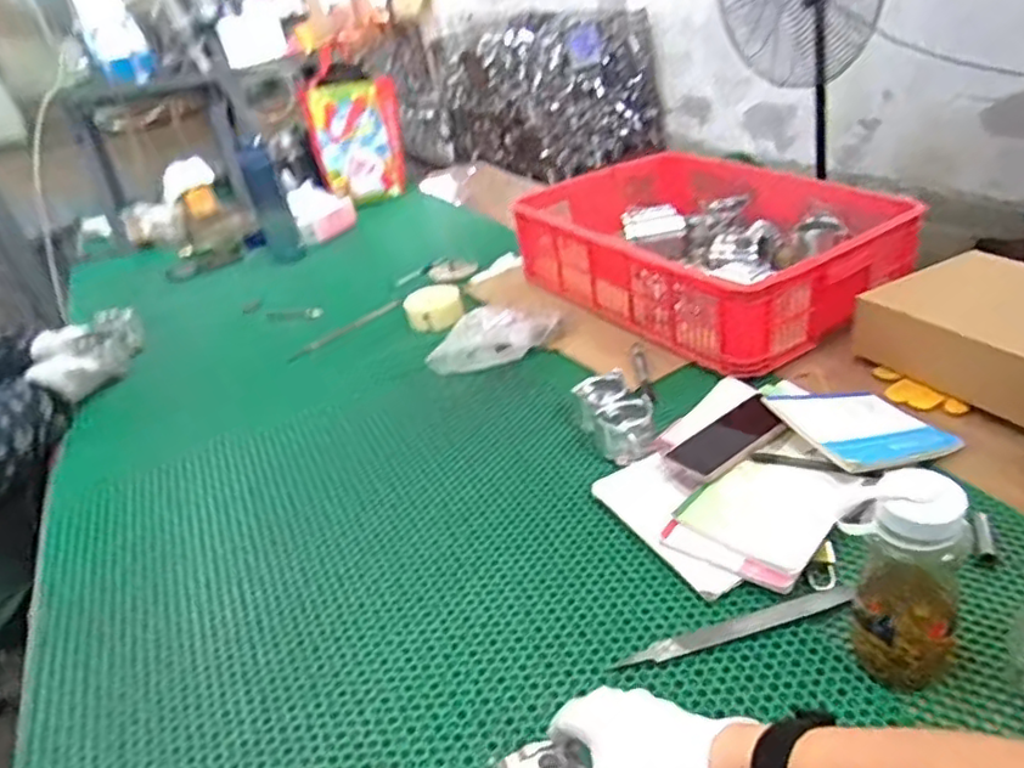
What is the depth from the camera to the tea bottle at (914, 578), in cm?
57.4
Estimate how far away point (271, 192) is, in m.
1.575
